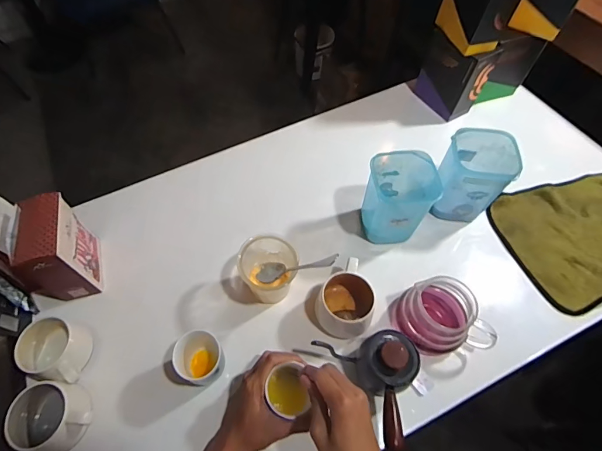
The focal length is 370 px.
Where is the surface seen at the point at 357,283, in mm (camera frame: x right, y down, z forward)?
(87, 89, 610)

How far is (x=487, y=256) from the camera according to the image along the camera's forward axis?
0.665 metres

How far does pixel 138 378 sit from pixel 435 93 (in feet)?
2.539

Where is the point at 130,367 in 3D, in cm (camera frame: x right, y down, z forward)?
(-25.8, 21.2, 55.1)

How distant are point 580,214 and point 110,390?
2.718ft

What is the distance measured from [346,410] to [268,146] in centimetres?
54.0

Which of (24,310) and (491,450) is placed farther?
(491,450)

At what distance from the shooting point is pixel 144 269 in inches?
24.50

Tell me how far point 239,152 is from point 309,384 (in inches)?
19.58

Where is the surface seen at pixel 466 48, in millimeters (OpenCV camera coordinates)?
(293, -320, 679)

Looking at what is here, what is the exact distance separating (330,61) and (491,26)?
4.452 feet

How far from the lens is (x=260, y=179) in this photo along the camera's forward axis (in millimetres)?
766

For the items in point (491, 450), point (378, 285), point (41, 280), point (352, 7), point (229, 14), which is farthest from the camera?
point (229, 14)

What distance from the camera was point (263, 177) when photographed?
2.517ft

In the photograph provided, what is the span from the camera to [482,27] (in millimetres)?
638

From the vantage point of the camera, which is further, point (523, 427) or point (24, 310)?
point (523, 427)

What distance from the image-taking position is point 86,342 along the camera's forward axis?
56.3cm

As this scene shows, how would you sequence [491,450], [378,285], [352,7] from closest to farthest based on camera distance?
[378,285] < [491,450] < [352,7]

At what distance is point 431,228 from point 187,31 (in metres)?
2.159

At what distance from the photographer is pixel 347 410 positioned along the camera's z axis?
0.393 m

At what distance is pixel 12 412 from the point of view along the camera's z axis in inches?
17.88

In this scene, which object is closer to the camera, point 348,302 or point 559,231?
point 348,302

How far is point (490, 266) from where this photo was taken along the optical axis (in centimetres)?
66.0
